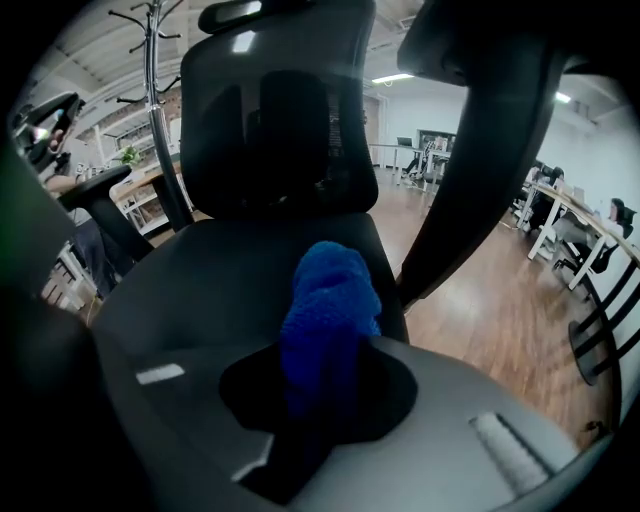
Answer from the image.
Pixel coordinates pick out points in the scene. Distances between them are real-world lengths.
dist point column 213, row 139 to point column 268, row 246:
263 mm
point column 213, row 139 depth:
230 mm
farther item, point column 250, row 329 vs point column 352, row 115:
point column 352, row 115
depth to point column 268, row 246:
255 mm
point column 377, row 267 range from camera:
198 mm
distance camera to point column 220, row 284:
197 mm
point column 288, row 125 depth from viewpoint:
221 mm
